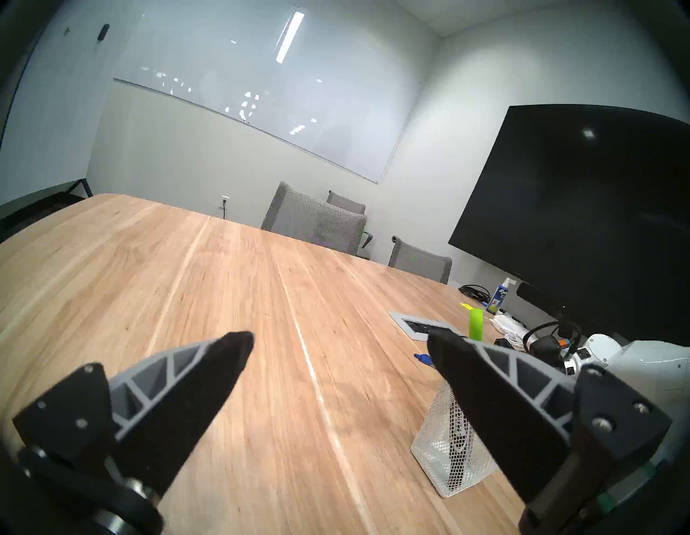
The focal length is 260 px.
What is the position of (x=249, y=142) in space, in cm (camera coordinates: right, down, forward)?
(-84.6, -111.9, 229.4)

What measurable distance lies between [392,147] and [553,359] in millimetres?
2806

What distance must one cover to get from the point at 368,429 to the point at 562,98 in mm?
1955

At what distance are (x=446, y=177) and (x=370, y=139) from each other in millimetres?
1044

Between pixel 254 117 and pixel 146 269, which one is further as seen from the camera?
pixel 254 117

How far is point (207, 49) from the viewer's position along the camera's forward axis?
6.178 feet

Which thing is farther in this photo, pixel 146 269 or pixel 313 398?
pixel 146 269

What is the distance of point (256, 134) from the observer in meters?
2.287

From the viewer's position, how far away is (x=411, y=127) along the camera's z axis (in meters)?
2.558

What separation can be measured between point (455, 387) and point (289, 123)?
8.817 ft

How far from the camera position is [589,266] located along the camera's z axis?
93.0 cm

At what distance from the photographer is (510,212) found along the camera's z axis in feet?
4.316

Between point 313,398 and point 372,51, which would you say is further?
point 372,51

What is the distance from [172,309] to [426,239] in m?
1.921

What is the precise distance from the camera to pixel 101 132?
5.940 ft

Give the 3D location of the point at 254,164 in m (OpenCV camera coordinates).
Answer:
(-0.819, -0.945, 2.372)

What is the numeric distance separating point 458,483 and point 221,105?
274.0cm

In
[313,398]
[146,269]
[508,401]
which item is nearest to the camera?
[508,401]

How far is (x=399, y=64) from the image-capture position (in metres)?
2.437

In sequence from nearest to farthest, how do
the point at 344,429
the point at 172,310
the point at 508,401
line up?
the point at 508,401 < the point at 344,429 < the point at 172,310

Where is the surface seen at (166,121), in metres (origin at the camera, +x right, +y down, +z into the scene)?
(-1.521, -1.239, 1.994)

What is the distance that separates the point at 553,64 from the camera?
4.181 feet

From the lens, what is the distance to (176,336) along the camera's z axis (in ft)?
0.986
